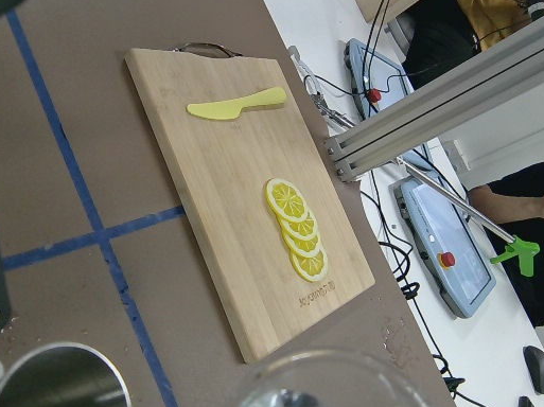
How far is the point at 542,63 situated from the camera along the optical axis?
1.679 feet

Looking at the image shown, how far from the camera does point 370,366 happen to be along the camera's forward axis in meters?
0.577

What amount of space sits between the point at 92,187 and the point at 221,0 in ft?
1.202

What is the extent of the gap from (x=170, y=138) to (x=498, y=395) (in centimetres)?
89.1

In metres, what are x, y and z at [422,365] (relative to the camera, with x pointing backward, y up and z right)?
(-0.668, -0.219, 0.204)

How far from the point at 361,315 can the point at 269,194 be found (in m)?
0.201

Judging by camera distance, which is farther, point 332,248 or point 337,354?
point 332,248

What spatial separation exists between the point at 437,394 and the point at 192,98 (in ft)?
1.650

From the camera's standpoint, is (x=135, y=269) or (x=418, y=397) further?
(x=418, y=397)

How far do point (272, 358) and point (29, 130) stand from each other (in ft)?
0.997

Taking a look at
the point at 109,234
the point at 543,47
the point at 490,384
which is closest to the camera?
the point at 109,234

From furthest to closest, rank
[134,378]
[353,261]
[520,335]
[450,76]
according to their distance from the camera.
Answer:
[520,335] > [353,261] > [450,76] > [134,378]

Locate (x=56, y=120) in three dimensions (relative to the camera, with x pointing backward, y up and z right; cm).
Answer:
(-42.2, 7.2, -18.5)

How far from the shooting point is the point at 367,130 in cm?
64.7

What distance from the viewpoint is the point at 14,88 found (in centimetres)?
40.5

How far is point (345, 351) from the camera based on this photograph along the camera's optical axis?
0.564m

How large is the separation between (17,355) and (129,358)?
0.272ft

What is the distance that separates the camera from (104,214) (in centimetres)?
42.0

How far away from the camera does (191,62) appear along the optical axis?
54.2 cm

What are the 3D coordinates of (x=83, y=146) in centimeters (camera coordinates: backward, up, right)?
(-43.0, 5.0, -16.5)

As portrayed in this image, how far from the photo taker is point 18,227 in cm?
36.7

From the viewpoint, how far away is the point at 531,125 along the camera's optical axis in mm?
2252

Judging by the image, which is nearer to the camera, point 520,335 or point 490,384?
point 490,384
